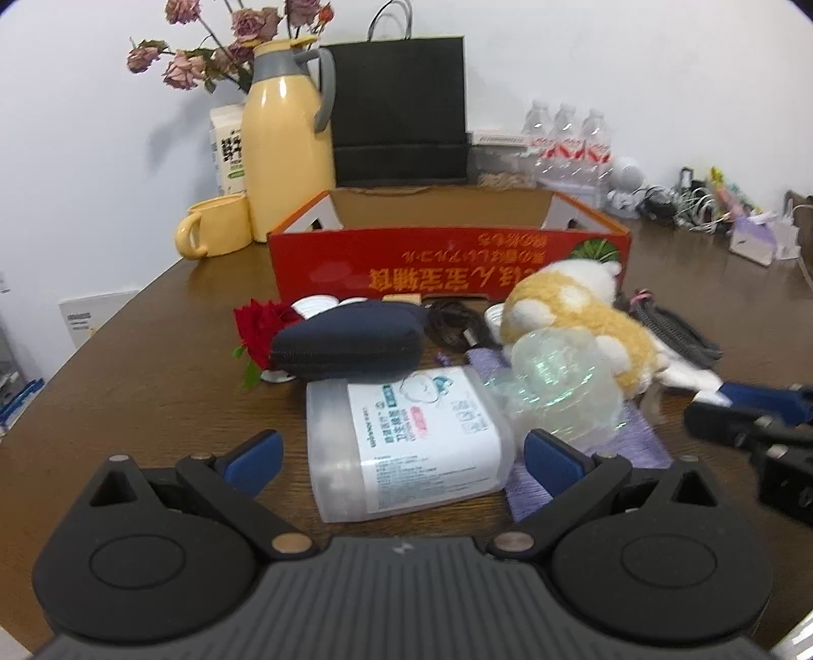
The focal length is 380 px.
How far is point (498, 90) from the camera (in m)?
0.622
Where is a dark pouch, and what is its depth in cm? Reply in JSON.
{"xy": [346, 345], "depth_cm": 16.6}
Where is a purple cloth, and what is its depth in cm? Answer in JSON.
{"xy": [635, 441], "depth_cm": 17.6}
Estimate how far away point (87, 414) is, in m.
0.213
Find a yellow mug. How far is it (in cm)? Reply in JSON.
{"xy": [213, 229], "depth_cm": 48.3}
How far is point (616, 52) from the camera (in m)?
0.545
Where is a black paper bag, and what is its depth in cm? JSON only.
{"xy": [401, 112], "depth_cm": 56.2}
